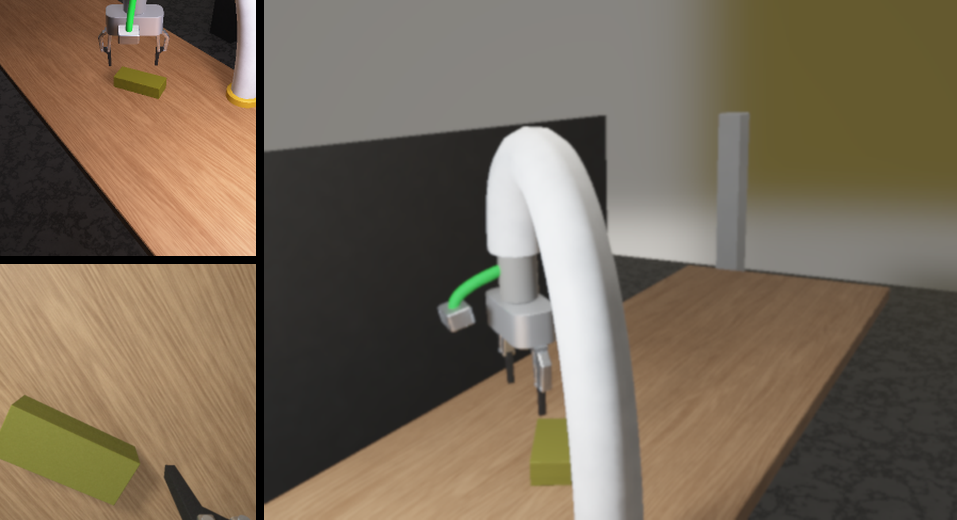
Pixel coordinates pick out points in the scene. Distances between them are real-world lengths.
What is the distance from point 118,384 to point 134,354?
0.03 metres

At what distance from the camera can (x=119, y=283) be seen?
184 millimetres

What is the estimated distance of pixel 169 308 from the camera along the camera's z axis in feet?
0.64

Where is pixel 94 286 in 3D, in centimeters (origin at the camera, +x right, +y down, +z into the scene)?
(-3.0, -9.4, 18.2)

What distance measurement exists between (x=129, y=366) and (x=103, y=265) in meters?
0.09

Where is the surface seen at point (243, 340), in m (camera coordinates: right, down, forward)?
(0.112, -0.050, 0.213)

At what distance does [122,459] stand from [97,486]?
37mm

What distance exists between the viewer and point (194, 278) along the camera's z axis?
0.19 meters

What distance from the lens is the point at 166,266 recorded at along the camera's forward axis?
186 millimetres

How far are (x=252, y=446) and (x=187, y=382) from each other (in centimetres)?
11.0

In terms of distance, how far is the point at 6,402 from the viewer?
0.20m

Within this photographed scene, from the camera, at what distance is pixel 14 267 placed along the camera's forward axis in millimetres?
169

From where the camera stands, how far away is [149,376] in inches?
8.26

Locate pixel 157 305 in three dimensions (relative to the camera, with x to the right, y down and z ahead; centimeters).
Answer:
(2.7, -8.0, 19.3)

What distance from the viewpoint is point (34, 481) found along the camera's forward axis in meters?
0.22

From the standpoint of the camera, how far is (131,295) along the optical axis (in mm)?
188
